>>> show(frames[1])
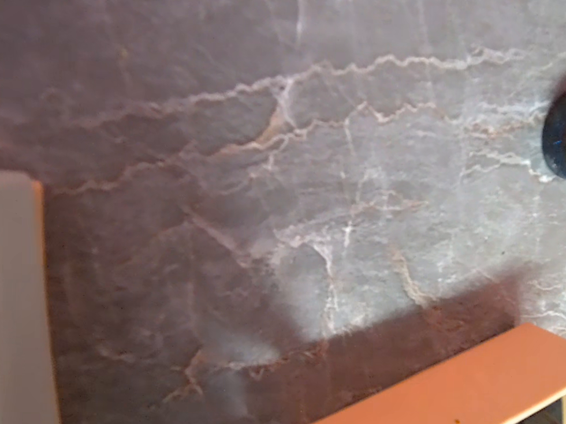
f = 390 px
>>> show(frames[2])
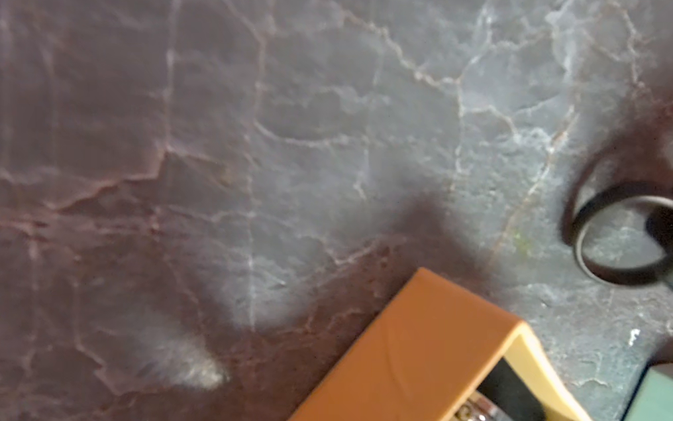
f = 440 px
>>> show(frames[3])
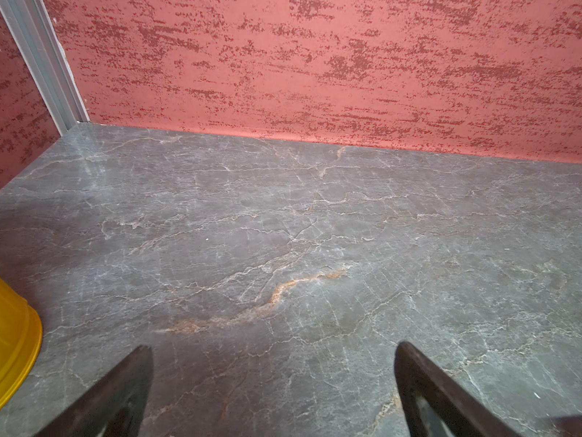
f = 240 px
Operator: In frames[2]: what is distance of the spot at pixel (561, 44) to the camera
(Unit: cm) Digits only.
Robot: 10.6
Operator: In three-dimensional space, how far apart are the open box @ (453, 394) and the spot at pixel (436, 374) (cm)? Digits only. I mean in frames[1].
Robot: 0.8
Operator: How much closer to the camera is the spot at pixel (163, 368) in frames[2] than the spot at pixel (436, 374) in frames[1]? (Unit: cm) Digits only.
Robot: 2.1
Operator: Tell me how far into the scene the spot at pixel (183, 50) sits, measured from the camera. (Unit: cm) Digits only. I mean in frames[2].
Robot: 6.6
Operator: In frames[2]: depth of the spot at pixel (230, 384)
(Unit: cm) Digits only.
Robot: 8.4
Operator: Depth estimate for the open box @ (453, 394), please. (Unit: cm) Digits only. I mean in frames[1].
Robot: 8.8
